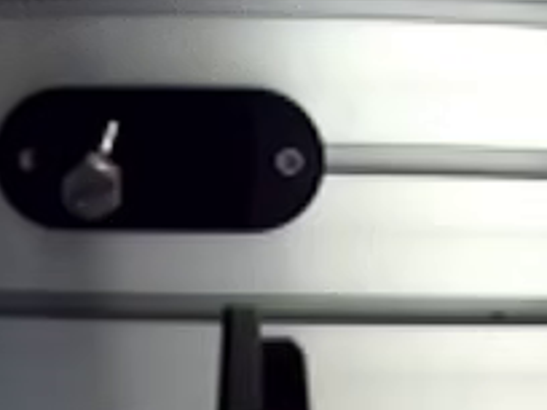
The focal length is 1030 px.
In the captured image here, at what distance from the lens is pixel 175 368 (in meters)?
0.338

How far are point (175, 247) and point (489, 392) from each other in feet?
0.385

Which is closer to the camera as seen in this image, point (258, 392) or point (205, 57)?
point (258, 392)

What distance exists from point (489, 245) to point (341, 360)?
6.2 cm

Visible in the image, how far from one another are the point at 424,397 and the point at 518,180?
0.262 feet

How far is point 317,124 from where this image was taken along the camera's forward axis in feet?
1.046

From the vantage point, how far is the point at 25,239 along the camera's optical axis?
33.2 centimetres

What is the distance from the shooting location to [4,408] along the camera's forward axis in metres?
0.340

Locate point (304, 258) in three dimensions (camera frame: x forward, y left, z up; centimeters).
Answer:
(33.4, -1.0, -1.7)

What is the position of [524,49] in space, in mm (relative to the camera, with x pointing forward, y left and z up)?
(325, -81, 51)

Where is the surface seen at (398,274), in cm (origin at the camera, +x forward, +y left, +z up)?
(33.6, -4.1, -2.3)

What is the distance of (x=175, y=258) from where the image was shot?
333 millimetres

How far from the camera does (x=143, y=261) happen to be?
1.093 feet

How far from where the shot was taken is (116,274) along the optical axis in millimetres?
334

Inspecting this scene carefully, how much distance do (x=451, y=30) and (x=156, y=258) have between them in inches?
4.74

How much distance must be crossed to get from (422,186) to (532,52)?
5.7cm

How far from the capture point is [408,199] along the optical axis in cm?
33.3

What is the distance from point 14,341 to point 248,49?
124mm

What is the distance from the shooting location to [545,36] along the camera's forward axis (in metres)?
0.325
